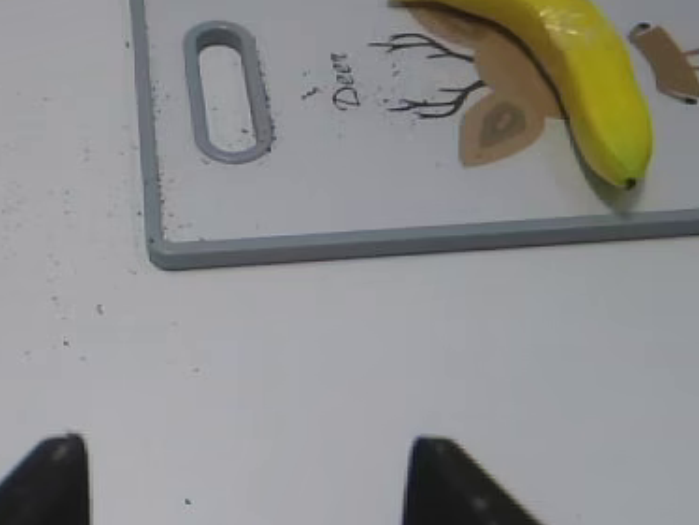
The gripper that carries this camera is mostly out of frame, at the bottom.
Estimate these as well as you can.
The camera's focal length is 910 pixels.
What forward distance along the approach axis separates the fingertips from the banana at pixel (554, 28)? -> Counting only the direction the gripper points, the banana at pixel (554, 28) is ahead of the jaw tips by 38.0 centimeters.
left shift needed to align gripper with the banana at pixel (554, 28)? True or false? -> False
